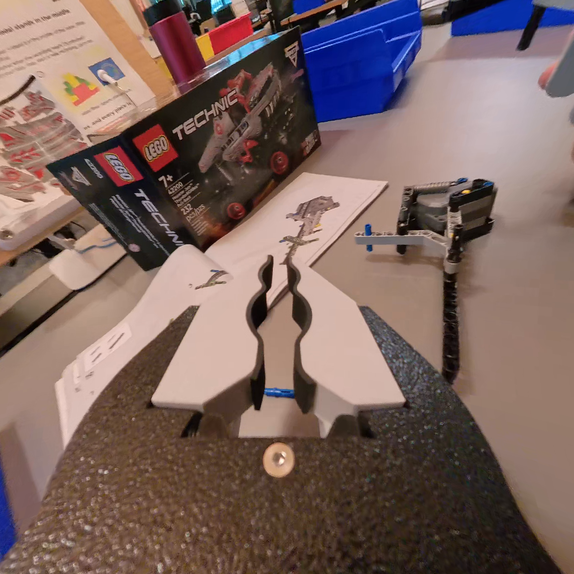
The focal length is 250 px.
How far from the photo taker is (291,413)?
0.17m

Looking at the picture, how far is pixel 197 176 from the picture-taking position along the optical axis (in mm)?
267

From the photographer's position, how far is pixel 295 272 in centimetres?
12.0

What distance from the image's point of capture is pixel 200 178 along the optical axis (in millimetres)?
271

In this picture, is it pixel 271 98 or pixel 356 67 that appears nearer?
pixel 271 98

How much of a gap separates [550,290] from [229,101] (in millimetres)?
320

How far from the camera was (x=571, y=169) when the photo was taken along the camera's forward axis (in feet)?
0.74

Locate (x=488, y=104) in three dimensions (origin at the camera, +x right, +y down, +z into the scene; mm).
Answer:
(258, -234, 331)

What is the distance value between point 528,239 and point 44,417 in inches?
16.77

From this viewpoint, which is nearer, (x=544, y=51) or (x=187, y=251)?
(x=187, y=251)

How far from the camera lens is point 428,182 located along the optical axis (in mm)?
269

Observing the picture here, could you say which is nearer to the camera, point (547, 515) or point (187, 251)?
point (547, 515)

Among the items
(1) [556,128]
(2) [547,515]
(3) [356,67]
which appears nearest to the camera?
(2) [547,515]

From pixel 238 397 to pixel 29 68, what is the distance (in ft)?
1.37

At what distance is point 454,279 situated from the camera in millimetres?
165

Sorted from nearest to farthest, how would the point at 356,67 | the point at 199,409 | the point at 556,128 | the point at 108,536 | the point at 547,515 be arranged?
the point at 108,536
the point at 199,409
the point at 547,515
the point at 556,128
the point at 356,67

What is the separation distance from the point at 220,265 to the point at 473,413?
23.6 centimetres

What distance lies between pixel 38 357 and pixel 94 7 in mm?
414

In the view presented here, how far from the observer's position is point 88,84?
0.29m

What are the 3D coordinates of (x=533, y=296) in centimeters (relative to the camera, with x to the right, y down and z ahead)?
(15.8, 0.6, 16.8)

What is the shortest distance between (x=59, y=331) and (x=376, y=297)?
0.36m

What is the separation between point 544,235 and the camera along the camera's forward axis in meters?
0.19

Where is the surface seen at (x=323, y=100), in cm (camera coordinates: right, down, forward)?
(6.1, -31.9, 43.3)
